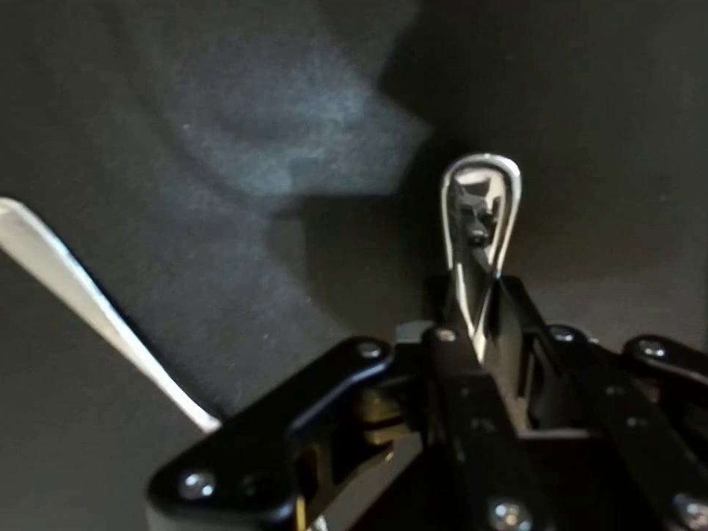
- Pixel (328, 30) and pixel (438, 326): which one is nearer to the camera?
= pixel (438, 326)
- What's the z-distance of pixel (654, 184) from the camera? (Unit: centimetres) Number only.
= 17.0
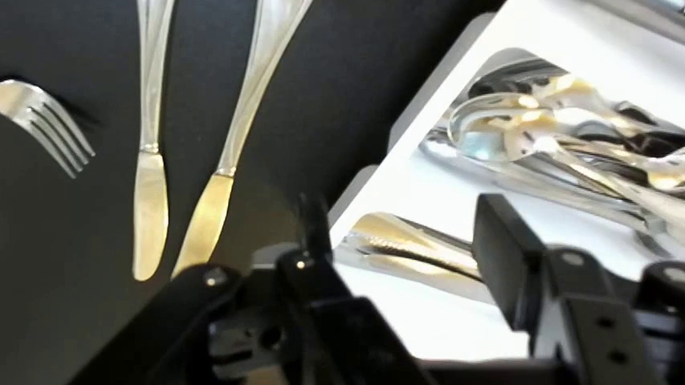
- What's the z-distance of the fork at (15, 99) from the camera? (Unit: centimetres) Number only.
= 26.8
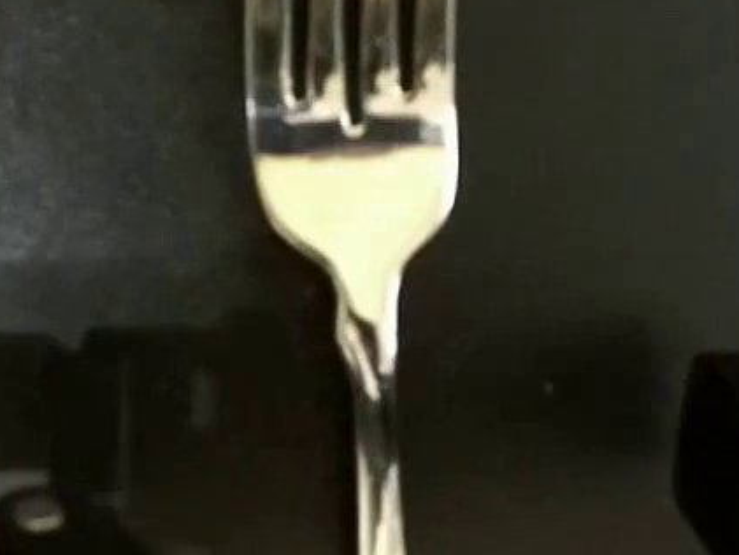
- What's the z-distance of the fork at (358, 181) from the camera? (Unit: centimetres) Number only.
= 17.0
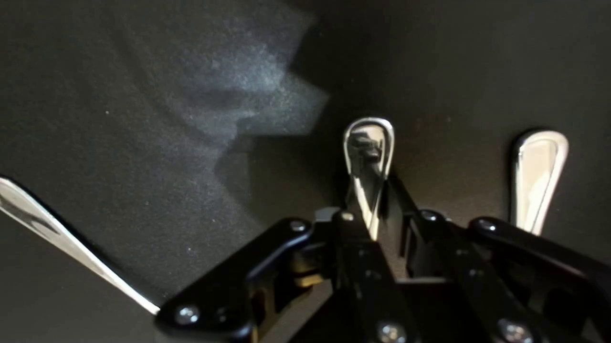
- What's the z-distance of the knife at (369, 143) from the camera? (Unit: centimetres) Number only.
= 16.1
